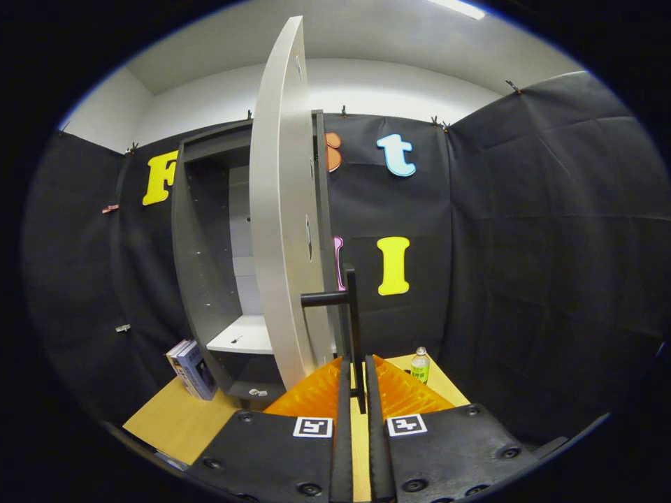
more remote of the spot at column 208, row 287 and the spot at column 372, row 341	The spot at column 372, row 341
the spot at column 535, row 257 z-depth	23.9 inches
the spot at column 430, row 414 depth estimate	2.2 inches
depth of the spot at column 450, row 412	2.1 inches
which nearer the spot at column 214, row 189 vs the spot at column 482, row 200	The spot at column 214, row 189
